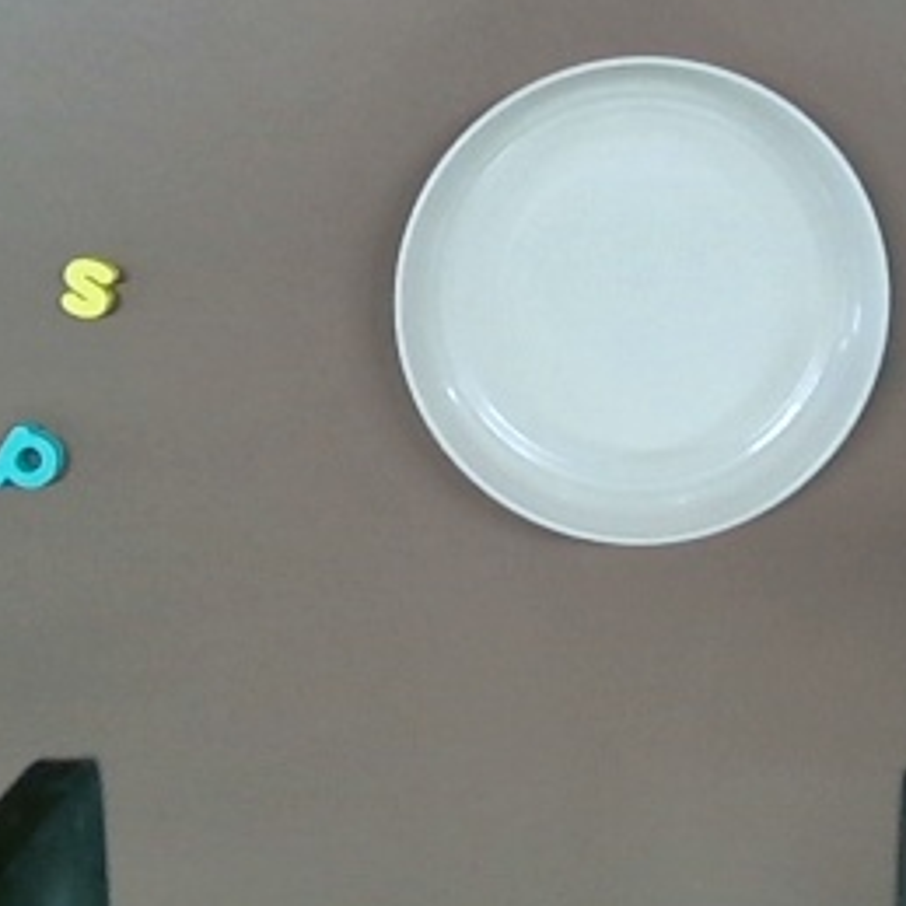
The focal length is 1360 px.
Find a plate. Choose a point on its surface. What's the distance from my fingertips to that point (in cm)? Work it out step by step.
Where the fingertips would meet: at (514, 799), depth ≈ 16.4 cm
Plate: at (645, 274), depth ≈ 56.0 cm
Ahead = object depth − fingertip depth = 56.0 − 16.4 = 39.6 cm
Right of the fingertips ≈ 2.8 cm
Down from the fingertips ≈ -7.3 cm
Distance = √(ahead² + right² + down²) = √(39.6² + 2.8² + (-7.3)²) = 40.4 cm
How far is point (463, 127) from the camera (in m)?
0.554
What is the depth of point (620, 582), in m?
0.586
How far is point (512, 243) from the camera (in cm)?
55.5
